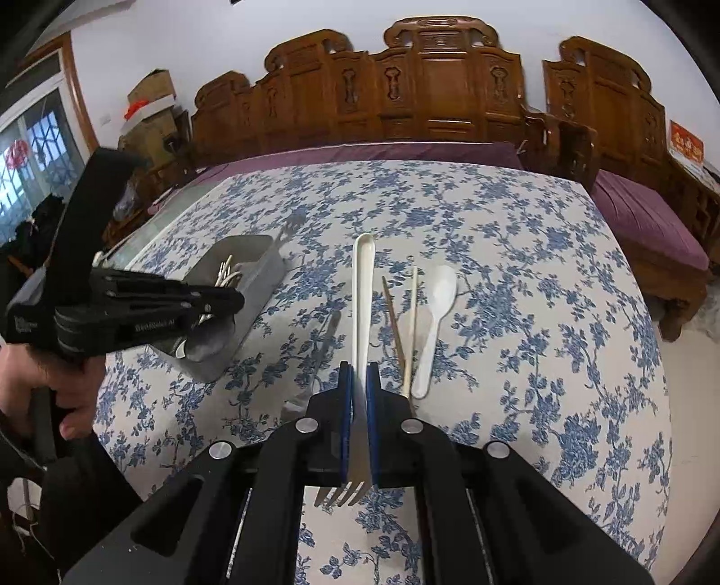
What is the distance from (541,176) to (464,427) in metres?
0.597

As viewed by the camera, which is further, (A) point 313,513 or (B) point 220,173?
(B) point 220,173

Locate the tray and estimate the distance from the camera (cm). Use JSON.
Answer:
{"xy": [263, 288], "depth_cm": 34.1}

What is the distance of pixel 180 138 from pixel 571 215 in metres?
2.146

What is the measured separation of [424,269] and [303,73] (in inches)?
56.08

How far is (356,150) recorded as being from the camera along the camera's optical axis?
1.084 meters

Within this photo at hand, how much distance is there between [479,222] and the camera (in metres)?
0.393

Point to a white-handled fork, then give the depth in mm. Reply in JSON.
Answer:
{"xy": [362, 288], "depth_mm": 140}

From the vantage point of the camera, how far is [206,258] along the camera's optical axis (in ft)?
1.226

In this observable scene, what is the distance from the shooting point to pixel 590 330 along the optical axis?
231 millimetres

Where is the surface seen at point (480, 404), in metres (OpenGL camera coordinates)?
(0.108, -0.089, -0.215)

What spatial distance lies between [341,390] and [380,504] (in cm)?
14.6

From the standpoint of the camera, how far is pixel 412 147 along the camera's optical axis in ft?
3.304

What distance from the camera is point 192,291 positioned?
172mm

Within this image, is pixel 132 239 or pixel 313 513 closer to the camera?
pixel 313 513

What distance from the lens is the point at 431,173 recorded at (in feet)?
1.783

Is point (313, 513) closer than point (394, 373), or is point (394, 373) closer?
point (313, 513)

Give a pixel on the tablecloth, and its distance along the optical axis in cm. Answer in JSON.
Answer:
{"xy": [517, 279], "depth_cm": 30.1}

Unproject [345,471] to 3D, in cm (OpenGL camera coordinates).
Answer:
(-0.3, -4.7, -6.8)

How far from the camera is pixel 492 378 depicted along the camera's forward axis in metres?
0.229
